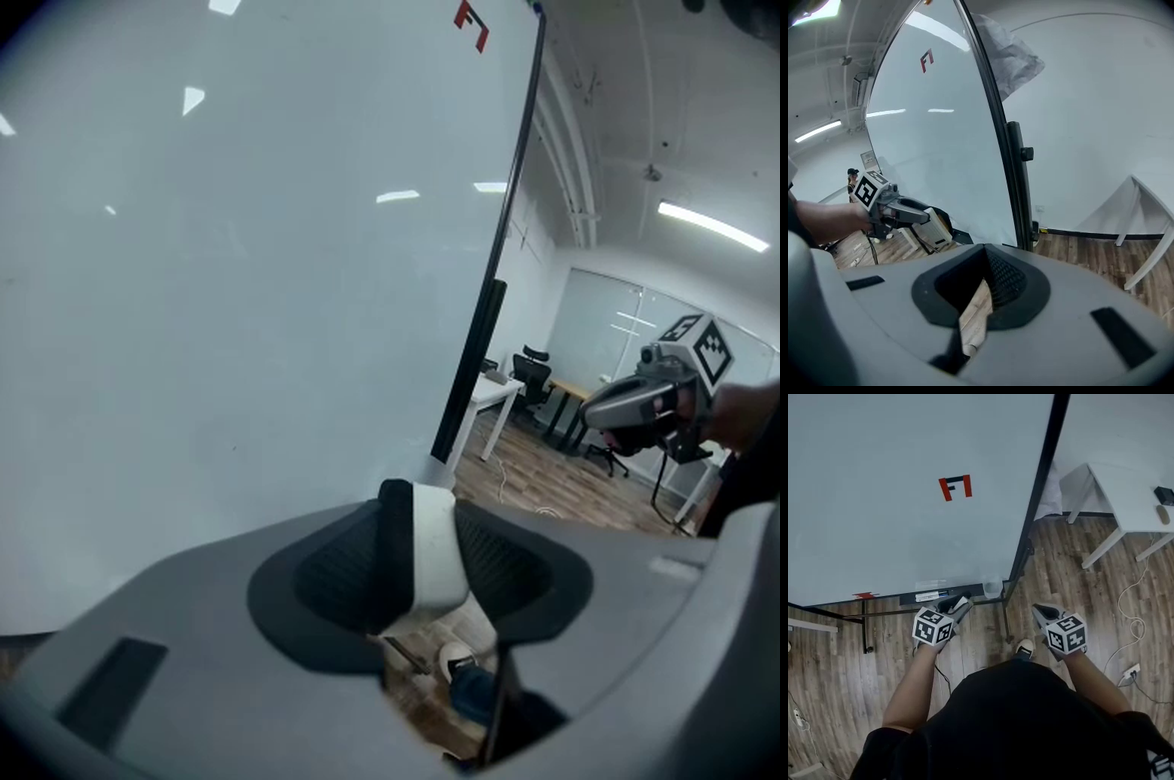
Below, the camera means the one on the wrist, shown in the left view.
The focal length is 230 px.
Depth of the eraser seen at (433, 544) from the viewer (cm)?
Estimated at 8.7 centimeters.

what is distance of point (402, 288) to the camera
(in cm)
The camera is 16.5 centimeters from point (402, 288).

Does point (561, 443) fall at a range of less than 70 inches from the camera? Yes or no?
No.

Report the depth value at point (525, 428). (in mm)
About 2588 millimeters from the camera.

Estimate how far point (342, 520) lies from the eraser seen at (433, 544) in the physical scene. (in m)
approx 0.041 meters

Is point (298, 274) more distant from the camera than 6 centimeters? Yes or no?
Yes.

